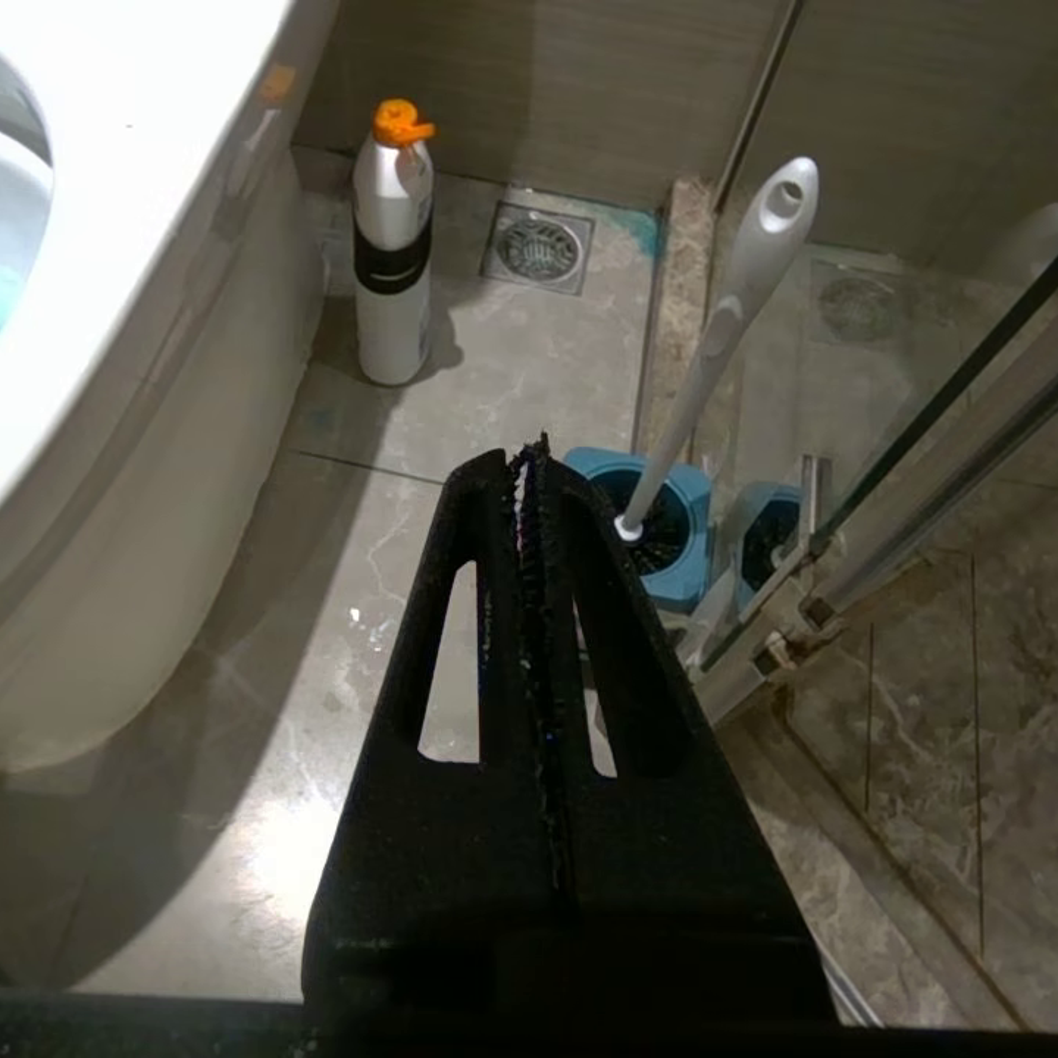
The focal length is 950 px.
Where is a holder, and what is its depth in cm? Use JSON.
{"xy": [651, 520], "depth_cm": 60.6}
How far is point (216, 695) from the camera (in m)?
0.720
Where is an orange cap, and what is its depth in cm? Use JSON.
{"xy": [397, 122], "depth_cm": 62.5}
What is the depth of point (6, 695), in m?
0.570
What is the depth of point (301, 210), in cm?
75.0
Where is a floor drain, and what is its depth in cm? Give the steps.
Position in the image: (540, 247)
Edges: (490, 238), (588, 258)
Span in pixels = √((588 - 490)² + (258 - 238)²) = 100 px
Real span ≈ 9.7 cm
Distance from the camera = focal length · real span / span in pixels = 950 · 9.7 / 100 = 92.2 cm
